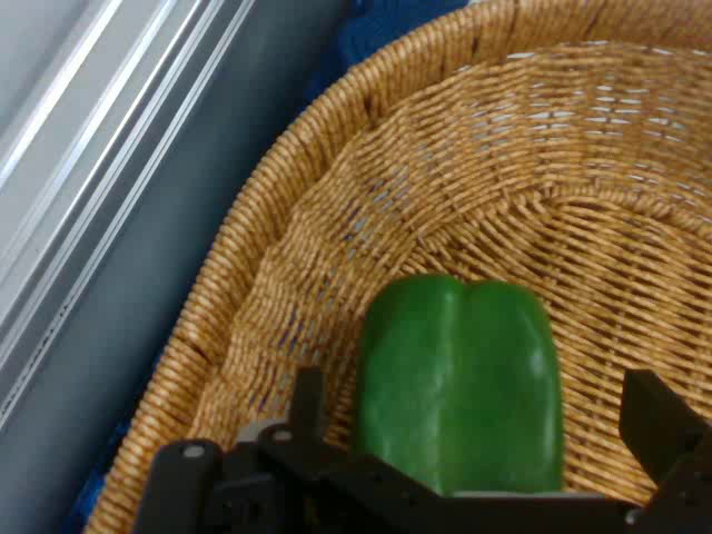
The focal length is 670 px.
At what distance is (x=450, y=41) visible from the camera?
0.757 ft

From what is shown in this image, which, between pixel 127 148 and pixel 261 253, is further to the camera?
pixel 127 148

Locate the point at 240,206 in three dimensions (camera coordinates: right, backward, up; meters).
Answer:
(-0.037, -0.216, 0.019)

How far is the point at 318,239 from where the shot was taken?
250mm

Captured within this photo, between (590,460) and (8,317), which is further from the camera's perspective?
(8,317)

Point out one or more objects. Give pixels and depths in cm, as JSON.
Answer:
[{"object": "green pepper", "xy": [462, 384], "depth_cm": 19.8}]

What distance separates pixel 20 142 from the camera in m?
0.372

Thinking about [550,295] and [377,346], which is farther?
[550,295]

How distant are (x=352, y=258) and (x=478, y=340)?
0.076m

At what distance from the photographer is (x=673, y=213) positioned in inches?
10.84

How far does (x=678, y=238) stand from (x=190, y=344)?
0.194 meters

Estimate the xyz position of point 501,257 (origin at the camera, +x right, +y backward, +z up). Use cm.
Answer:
(5.9, -27.4, 0.4)

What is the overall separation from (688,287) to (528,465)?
0.122 metres

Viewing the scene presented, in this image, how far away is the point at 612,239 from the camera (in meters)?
0.274

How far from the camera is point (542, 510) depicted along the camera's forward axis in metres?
0.102

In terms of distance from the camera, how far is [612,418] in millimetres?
253

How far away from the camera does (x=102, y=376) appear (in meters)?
0.478

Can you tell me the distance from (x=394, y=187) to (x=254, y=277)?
0.227 feet
